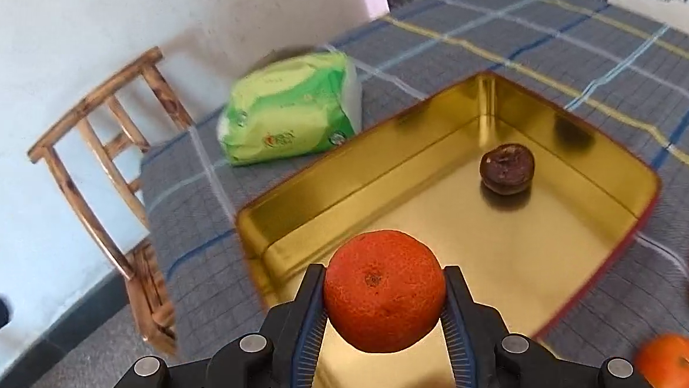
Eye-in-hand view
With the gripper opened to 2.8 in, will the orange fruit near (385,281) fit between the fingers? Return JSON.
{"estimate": true}
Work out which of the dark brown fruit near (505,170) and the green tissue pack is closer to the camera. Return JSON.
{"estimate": "dark brown fruit"}
